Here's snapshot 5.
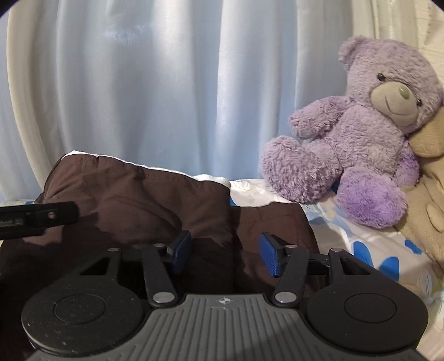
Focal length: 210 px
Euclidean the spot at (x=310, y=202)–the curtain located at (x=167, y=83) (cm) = 31.8
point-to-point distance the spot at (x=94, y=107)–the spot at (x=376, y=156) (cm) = 49.8
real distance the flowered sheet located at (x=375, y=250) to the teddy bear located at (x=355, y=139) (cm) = 16.9
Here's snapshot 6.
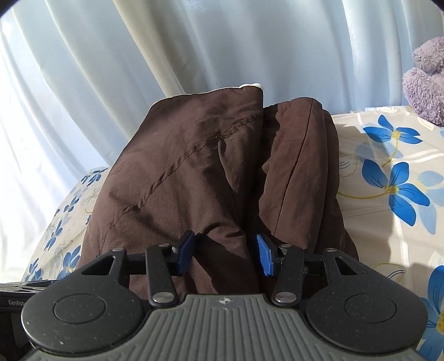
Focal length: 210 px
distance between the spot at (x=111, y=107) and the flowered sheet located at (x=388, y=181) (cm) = 64.2
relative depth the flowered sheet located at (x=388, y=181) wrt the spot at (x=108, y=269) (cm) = 10.1
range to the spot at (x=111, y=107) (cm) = 50.2
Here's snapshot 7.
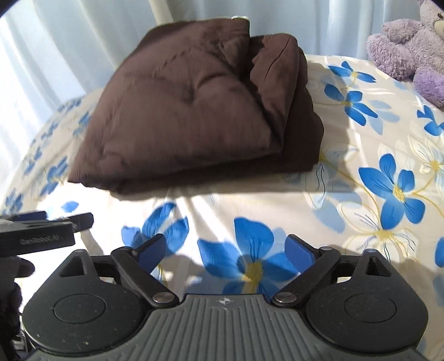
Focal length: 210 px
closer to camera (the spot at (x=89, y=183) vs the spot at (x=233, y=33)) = spot at (x=89, y=183)
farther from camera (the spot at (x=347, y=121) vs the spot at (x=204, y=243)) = spot at (x=347, y=121)
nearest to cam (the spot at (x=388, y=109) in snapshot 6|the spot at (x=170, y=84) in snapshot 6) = spot at (x=388, y=109) in snapshot 6
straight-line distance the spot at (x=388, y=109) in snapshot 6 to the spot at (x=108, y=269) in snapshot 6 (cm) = 40.6
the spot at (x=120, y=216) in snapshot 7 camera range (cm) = 21.9
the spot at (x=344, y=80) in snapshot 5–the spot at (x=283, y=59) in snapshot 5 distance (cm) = 16.2
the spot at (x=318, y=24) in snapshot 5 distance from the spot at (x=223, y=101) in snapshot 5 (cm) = 26.6
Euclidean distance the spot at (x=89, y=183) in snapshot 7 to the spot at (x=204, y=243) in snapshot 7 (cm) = 13.6
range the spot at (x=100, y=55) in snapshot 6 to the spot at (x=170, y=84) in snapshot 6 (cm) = 23.8
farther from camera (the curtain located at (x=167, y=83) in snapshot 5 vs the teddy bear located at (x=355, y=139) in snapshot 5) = curtain
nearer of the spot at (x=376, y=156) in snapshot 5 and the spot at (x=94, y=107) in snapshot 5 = spot at (x=376, y=156) in snapshot 5
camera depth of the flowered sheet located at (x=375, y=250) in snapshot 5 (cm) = 19.1
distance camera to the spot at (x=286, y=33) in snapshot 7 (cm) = 41.3
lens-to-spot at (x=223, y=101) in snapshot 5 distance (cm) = 35.3
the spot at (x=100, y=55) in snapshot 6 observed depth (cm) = 38.9
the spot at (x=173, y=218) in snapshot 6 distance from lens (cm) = 13.9
